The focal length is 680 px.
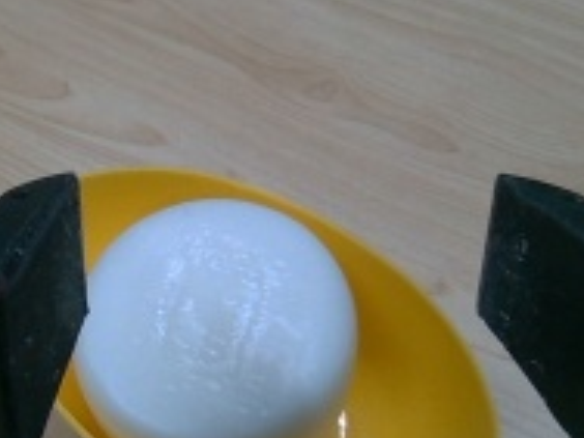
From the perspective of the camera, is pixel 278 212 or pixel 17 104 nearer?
pixel 278 212

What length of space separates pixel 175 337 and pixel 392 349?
5.3 centimetres

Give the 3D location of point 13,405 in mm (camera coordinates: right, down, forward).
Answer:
(-30, 20, 72)

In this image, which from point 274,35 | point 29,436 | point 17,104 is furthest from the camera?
point 274,35

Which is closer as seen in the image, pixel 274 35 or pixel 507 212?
pixel 507 212

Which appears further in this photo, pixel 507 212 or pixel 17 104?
pixel 17 104

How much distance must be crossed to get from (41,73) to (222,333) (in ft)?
0.601

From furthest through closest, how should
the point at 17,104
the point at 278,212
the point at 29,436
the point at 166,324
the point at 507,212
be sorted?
1. the point at 17,104
2. the point at 278,212
3. the point at 166,324
4. the point at 507,212
5. the point at 29,436

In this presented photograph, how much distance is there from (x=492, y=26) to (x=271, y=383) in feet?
0.731

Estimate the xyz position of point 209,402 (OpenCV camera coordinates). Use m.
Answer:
(-0.017, 0.037, 0.137)

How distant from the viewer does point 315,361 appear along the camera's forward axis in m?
0.144

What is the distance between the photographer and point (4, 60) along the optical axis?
281mm

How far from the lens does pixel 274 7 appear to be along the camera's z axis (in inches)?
12.11

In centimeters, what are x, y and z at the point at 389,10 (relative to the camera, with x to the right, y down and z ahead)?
(4.4, -9.5, 30.9)

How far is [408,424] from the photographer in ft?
0.517

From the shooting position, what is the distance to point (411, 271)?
23.0 cm

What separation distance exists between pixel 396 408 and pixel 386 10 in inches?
8.02

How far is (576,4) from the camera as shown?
1.038ft

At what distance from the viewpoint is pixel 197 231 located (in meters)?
0.160

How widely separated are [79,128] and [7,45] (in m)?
0.064

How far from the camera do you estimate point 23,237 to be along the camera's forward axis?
0.262 feet

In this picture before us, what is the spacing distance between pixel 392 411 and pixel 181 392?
5.2 centimetres

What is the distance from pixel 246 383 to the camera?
0.459ft
